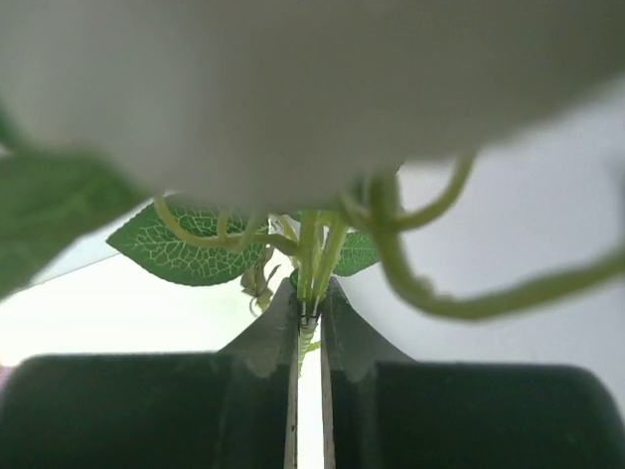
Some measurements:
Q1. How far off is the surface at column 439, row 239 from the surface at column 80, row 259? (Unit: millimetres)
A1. The direct distance between the surface at column 80, row 259 and the surface at column 439, row 239 works out to 620 mm.

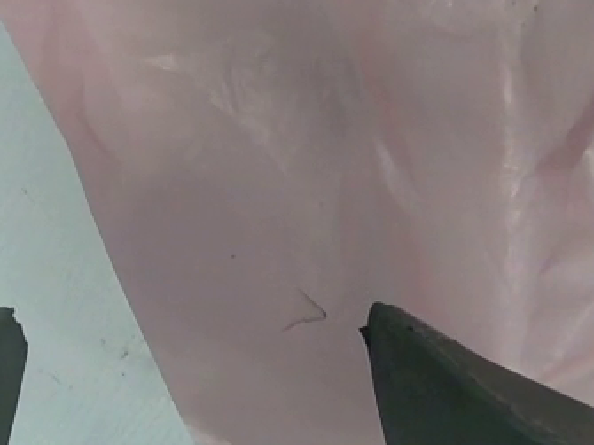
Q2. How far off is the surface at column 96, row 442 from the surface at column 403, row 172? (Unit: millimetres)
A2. The direct distance between the surface at column 403, row 172 and the surface at column 96, row 442 works out to 152 mm.

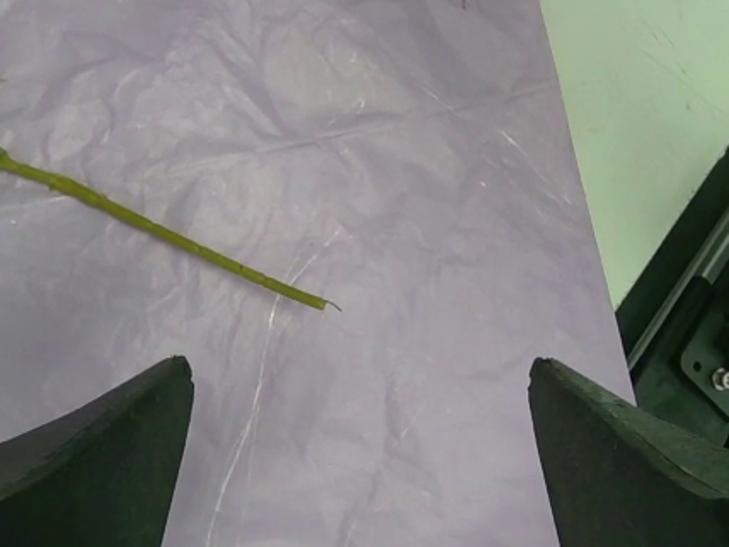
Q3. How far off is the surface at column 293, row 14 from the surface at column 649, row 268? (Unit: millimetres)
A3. The direct distance between the surface at column 649, row 268 and the surface at column 293, row 14 works out to 265 mm.

